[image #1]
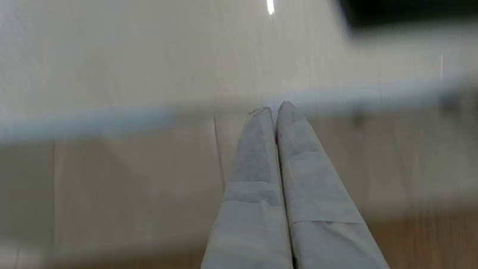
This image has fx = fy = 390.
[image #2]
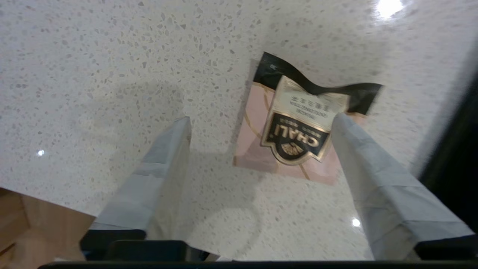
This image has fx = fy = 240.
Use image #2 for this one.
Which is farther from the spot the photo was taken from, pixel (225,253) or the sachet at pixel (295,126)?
pixel (225,253)
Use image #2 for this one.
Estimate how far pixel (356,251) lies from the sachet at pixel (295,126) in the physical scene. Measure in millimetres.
142
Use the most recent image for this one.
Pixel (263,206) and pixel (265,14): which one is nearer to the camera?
pixel (265,14)
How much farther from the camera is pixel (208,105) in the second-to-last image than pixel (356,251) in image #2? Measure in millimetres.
131
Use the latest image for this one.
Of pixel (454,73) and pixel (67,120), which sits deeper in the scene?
pixel (67,120)
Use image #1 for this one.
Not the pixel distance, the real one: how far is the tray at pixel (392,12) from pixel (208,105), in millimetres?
222
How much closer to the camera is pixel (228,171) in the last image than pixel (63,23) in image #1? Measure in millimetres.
156
